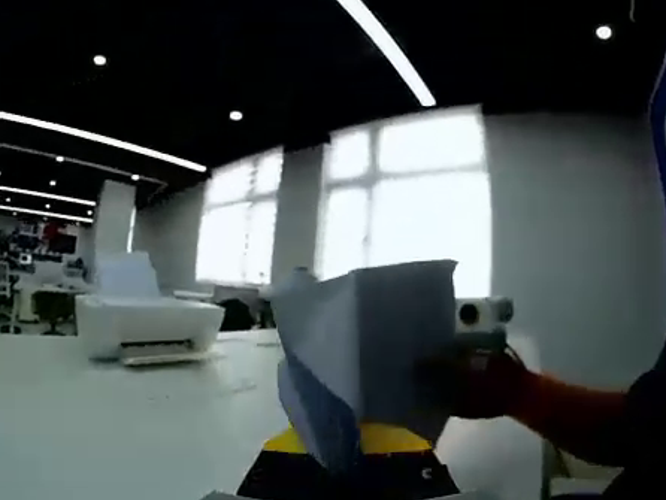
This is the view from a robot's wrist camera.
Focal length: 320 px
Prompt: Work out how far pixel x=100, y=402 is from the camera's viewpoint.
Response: About 15.1 in from the camera.

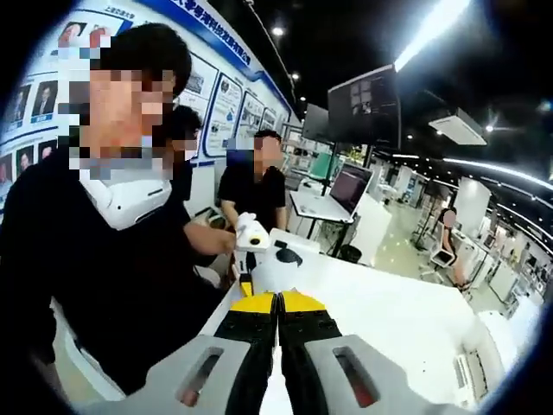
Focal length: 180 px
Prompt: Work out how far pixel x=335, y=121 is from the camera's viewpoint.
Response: About 37.2 in from the camera.

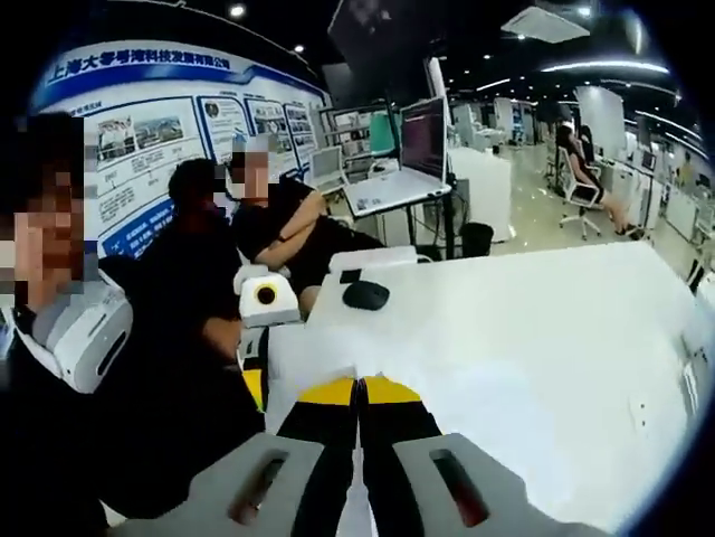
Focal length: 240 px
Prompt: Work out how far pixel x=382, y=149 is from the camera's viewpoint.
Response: About 52.3 in from the camera.

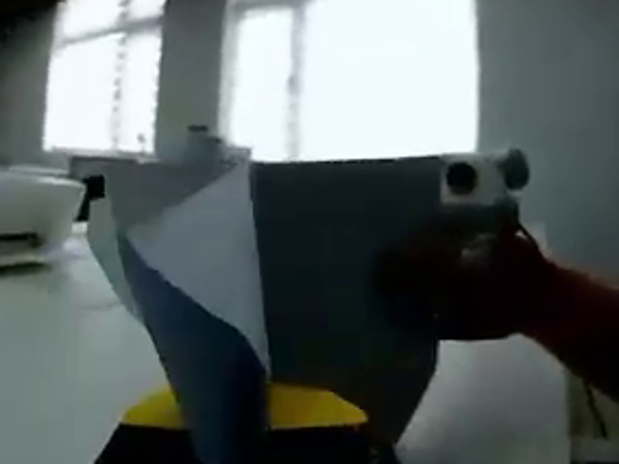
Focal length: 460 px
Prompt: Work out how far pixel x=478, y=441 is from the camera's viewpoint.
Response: About 13.3 in from the camera.

